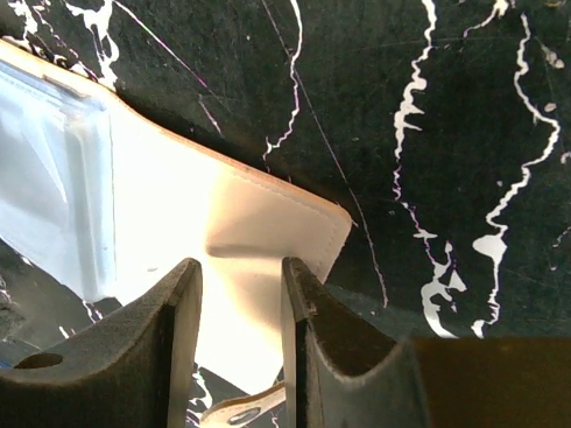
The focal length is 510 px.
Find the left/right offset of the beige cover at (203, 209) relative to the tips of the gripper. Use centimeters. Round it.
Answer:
left: 1 centimeter
